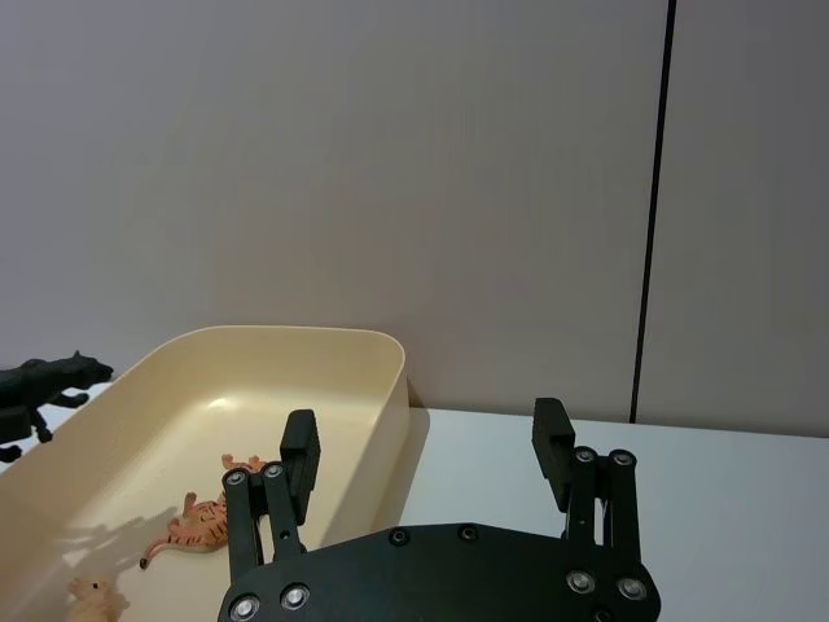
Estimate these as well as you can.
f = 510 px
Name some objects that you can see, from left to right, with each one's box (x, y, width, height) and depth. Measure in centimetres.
1. cream plastic bin: [0, 327, 408, 295], 39.9 cm
2. tan animal figurine: [139, 454, 128, 116], 35.8 cm

